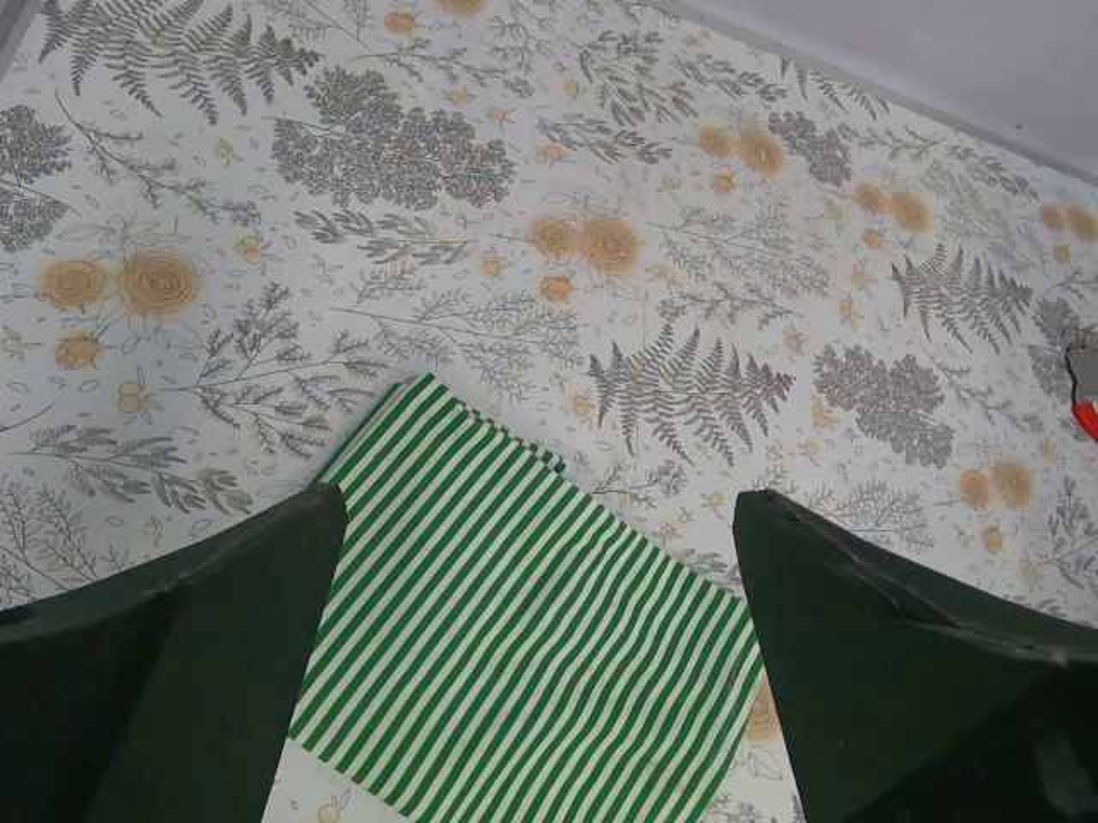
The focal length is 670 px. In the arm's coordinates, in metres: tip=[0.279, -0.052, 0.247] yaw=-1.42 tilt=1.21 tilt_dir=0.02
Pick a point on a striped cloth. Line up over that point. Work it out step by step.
Striped cloth: at (520, 664)
Going straight down, the gripper lands at: (411, 579)
Offset right in the picture ≈ 0.061 m
Offset up in the picture ≈ -0.044 m
Picture right, in the arm's axes = (cos(yaw), sin(yaw)) = (cos(-1.42), sin(-1.42)) = (0.150, -0.989)
Picture up, in the arm's axes = (-sin(yaw), cos(yaw)) = (0.989, 0.150)
Move = offset right · picture right + offset up · picture up = 0.061 · (0.150, -0.989) + (-0.044) · (0.989, 0.150) = (-0.034, -0.067) m
Goal = tip + move = (0.279, -0.052) + (-0.034, -0.067) = (0.245, -0.119) m
Length of the move = √((-0.034)² + (-0.067)²) = 0.075 m
Lined up already (within 0.02 m)? 0.075 ≥ 0.02, so no
